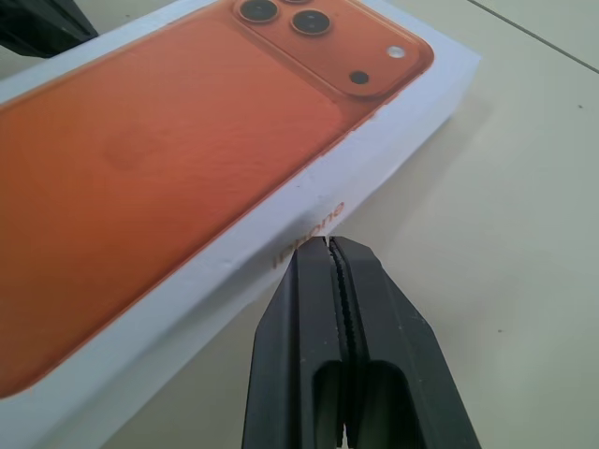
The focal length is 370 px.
the surface at 109,371 or the surface at 326,155 farther away = the surface at 326,155
deeper of the surface at 203,205 and the surface at 299,52 = the surface at 299,52
the surface at 243,167 camera depth = 99 millimeters
estimated depth of the surface at 382,79 = 117 millimeters
the surface at 19,39 observed depth = 130 millimeters
est. distance the surface at 19,39 to the surface at 326,155 = 120 millimeters
